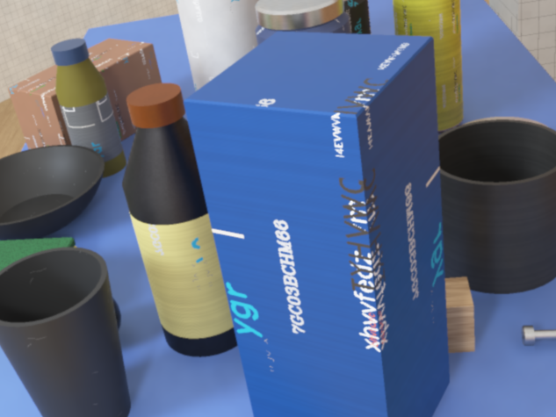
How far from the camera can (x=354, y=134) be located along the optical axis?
0.934ft

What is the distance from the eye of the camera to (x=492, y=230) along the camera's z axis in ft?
1.55

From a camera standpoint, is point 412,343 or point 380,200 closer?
point 380,200

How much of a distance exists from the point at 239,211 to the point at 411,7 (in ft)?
1.17

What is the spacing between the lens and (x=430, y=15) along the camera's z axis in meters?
0.63

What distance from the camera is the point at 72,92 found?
0.67 metres

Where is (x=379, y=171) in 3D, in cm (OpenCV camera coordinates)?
(3.9, -1.4, 30.5)

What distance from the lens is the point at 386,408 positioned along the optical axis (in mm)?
354

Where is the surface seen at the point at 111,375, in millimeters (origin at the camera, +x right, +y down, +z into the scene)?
(-89, 89, 421)

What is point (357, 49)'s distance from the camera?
33.5 cm

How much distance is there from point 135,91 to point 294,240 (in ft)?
0.51

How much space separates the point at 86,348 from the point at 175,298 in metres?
0.07

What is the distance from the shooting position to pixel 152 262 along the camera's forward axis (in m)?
0.45

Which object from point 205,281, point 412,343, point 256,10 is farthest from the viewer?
point 256,10

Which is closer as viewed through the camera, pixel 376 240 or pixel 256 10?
pixel 376 240

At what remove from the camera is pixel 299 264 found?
333 millimetres

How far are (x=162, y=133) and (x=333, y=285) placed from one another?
5.70 inches
